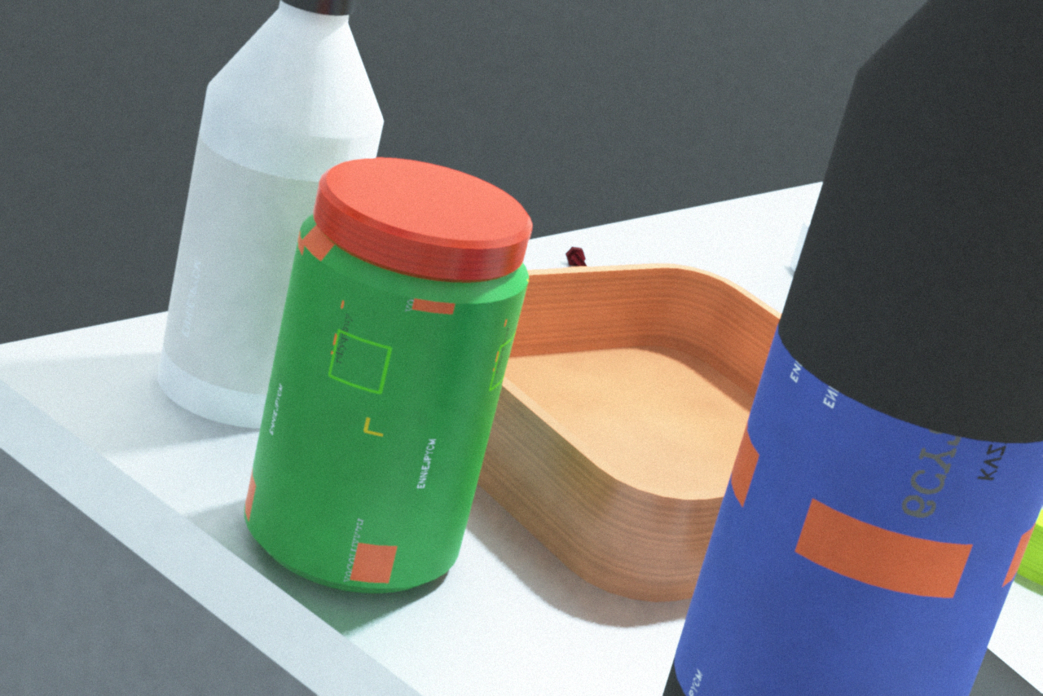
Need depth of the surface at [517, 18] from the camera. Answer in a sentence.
It's about 4.158 metres away.
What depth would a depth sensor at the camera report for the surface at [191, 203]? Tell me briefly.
0.752 metres, roughly.
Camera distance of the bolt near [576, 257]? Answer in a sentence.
I'd estimate 1.000 metres.
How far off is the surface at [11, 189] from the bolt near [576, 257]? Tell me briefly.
Around 1.854 metres, point to point.
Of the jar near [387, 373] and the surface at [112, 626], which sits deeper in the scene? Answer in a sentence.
That would be the jar near [387, 373].
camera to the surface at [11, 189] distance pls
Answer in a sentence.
I'd say 2.697 metres.
